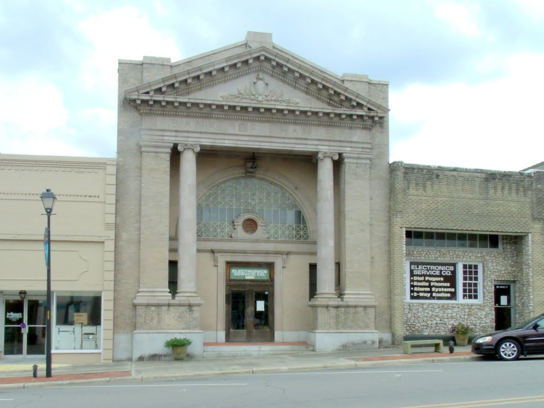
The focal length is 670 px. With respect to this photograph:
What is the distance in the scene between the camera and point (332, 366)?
20.0 metres

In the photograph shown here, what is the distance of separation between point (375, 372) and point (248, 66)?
12407 millimetres

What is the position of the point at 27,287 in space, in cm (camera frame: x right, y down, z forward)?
(-829, 284, 2277)

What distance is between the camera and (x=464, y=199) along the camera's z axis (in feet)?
87.7

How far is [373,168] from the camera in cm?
2622

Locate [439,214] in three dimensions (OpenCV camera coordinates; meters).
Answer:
(6.59, 0.43, 26.43)

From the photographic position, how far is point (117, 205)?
2390 cm

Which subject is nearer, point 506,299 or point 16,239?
point 16,239

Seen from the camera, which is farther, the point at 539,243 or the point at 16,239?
the point at 539,243

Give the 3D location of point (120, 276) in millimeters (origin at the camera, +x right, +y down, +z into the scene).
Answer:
(-5309, 2532, 23600)

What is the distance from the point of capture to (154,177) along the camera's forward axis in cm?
2408

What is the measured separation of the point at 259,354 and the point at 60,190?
359 inches

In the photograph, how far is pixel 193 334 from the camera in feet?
76.2

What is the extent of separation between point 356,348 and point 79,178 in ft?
38.2

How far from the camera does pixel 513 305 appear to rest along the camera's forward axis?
27849 mm

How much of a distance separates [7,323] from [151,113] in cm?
888

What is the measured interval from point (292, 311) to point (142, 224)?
6997 mm

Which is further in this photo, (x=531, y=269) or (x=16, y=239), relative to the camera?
(x=531, y=269)

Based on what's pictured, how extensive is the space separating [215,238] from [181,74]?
645 cm

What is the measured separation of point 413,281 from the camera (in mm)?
26711

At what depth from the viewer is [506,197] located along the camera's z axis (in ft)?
89.3
